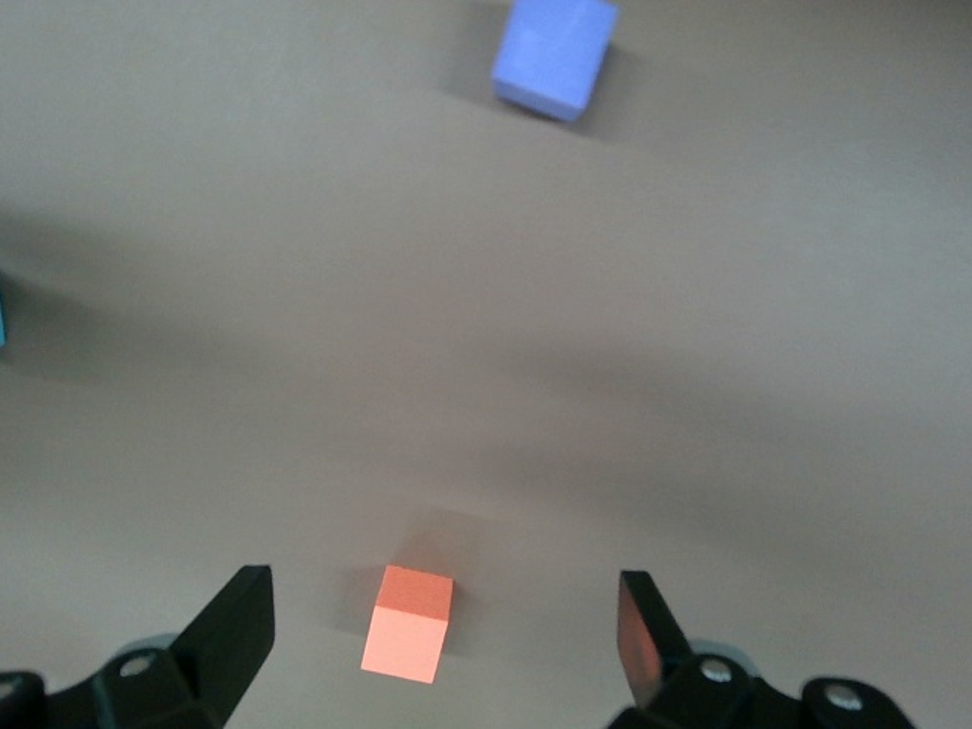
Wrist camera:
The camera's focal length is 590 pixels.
Direction to move the gripper sideways, away from the orange block seen at (x=410, y=618): right.
The answer for where the orange block seen at (x=410, y=618) is vertically in the image relative to the blue block seen at (x=555, y=41) is down.
Looking at the gripper, you'd find the blue block seen at (x=555, y=41) off to the right in this shot.
